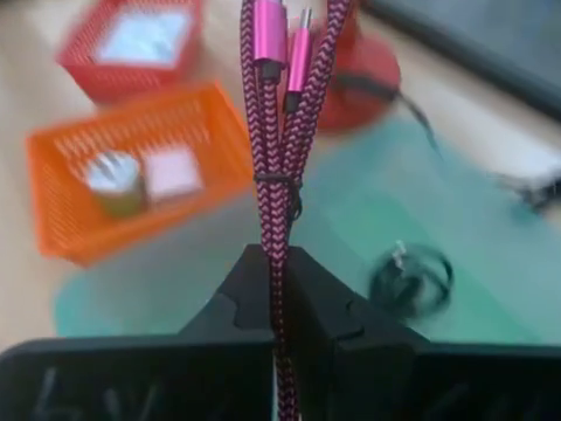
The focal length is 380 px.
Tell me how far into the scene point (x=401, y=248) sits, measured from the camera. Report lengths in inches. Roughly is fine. 12 inches
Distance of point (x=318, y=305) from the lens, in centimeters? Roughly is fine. 7 centimeters
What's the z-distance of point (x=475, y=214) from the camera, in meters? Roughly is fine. 0.32 meters
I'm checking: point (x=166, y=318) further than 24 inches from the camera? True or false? False
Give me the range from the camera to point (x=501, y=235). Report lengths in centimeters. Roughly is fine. 31 centimeters
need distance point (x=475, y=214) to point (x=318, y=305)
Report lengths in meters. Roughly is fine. 0.29 meters
